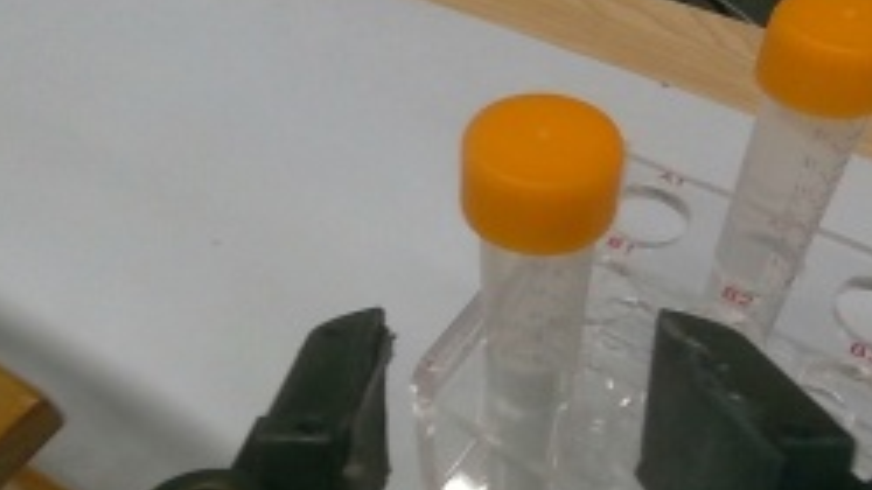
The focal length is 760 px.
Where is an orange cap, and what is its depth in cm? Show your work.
Position in the image: (541, 148)
Edges: (464, 175), (621, 175)
Size in pixels = 621 - 464 = 157 px
True size ≈ 2.0 cm
Distance = focal length * true size / size in pixels = 760 * 2.0 / 157 = 9.7 cm
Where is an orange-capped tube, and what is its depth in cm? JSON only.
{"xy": [838, 47], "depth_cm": 10.8}
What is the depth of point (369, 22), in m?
0.339
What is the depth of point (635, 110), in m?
0.295
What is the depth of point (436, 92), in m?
0.305
